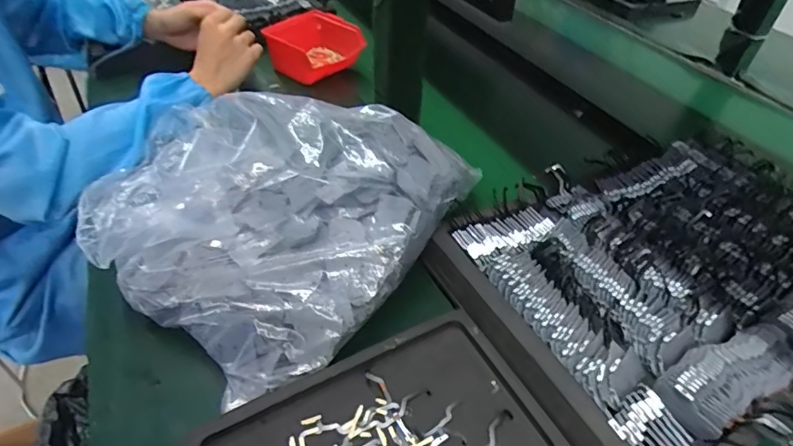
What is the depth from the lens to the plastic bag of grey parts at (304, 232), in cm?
48.7
